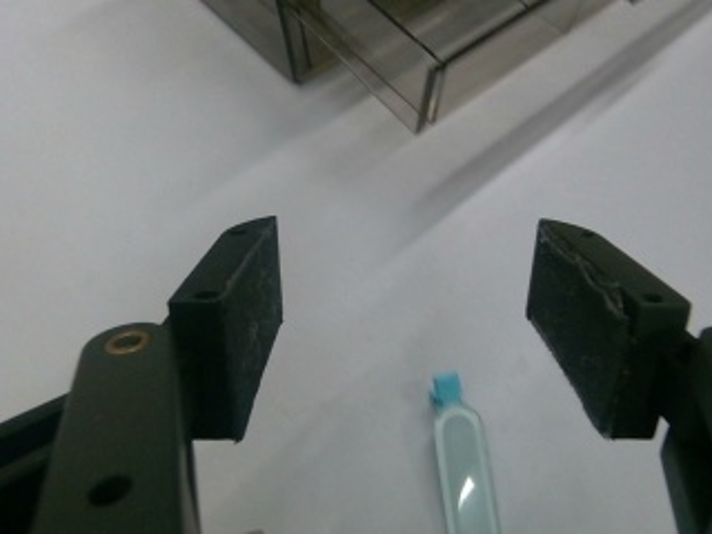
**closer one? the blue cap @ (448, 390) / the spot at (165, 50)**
The blue cap @ (448, 390)

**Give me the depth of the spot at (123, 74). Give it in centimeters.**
Approx. 23.5 centimeters

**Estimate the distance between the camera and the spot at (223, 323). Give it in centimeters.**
Approx. 7.7 centimeters

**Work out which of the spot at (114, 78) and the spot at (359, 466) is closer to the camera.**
The spot at (359, 466)

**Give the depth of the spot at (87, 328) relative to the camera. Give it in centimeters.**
Approx. 17.4 centimeters

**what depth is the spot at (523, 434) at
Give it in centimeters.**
Approx. 14.9 centimeters

